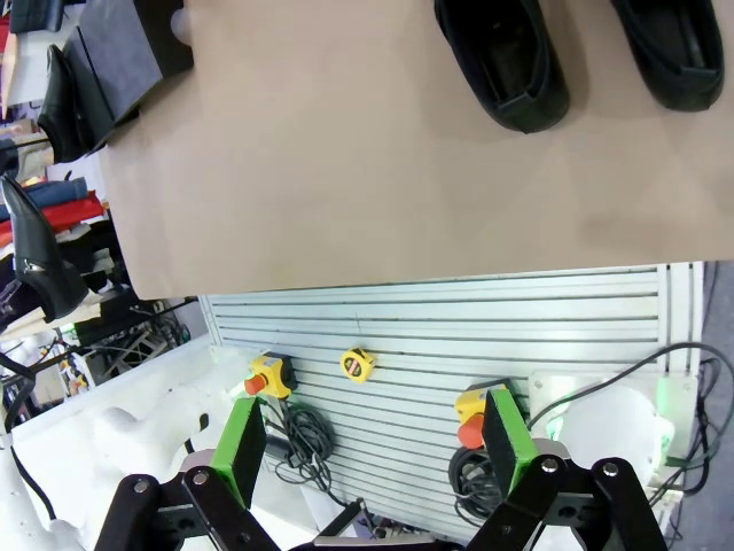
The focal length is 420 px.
- Is point (341, 209) located more distant from the camera compared to point (513, 168)? Write 1 for yes and 0 for no.
= 1
- How far does point (532, 219) lie from the point of view of this shot (m)? Number only.
= 0.36
- In this picture, how far from the camera is point (200, 110) (m)? Number only.
= 0.58
- Between point (513, 168) and point (547, 90), how far is it (m)? Number only.
= 0.12
- Please verify whether the lens is less than 0.3m from point (547, 90). Write 1 for yes and 0 for no.
= 1
- please estimate depth for point (296, 470)
Give it in m. Number only.
= 1.00
- Estimate how far from the lens point (693, 243) is. Give it in m. Number only.
= 0.27
- Point (200, 110) is how far from point (296, 470) (m)? Number only.
= 0.87
